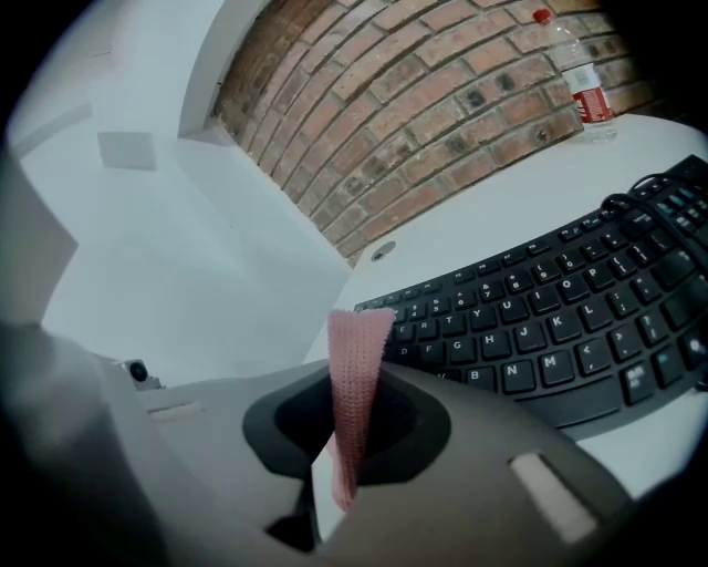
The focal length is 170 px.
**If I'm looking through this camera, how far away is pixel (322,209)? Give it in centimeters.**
46.5

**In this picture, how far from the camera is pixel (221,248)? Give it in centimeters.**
33.6

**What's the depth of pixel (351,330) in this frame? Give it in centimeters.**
7.4

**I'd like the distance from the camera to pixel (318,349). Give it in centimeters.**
26.0

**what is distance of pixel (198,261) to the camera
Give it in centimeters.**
30.3

